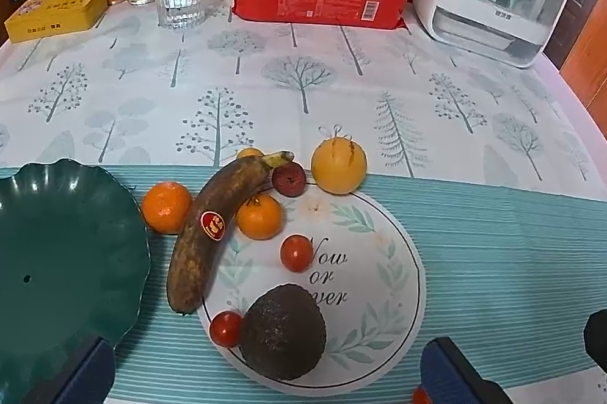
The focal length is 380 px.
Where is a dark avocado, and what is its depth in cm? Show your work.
Pixel: (284, 329)
Opposite edges: (262, 295), (302, 375)
Size in pixels = √((302 − 262)² + (375 − 295)²) = 89 px
Physical size ≈ 6.1 cm
Depth = focal length × physical size / size in pixels = 380 × 6.1 / 89 = 26.0 cm
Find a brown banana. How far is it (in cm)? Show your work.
Pixel: (243, 178)
Opposite edges: (167, 298), (258, 156)
Size in pixels = √((258 − 167)² + (298 − 156)²) = 169 px
Physical size ≈ 13.6 cm
Depth = focal length × physical size / size in pixels = 380 × 13.6 / 169 = 30.6 cm
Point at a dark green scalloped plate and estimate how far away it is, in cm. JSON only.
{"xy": [43, 263], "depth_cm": 30.0}
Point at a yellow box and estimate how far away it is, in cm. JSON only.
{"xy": [74, 10], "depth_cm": 49.2}
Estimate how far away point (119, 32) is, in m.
0.52
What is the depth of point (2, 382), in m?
0.23
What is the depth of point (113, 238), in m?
0.31
